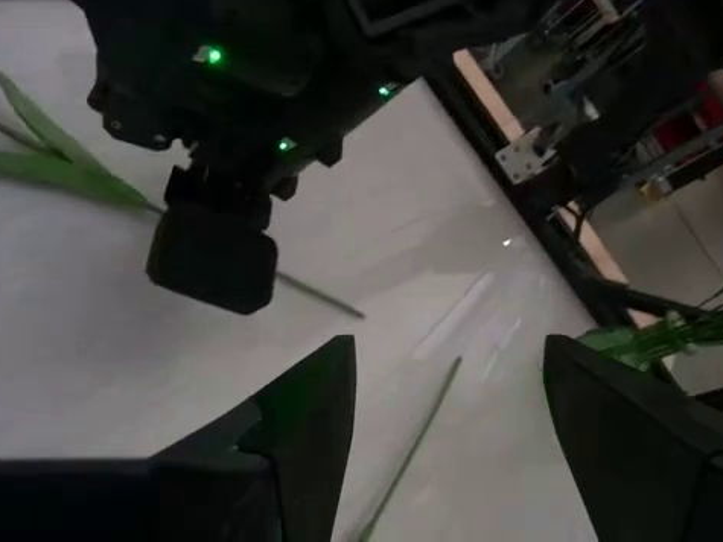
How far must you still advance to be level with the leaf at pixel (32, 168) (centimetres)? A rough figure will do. 20 cm
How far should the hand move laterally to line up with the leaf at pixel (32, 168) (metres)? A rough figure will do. left by 0.23 m
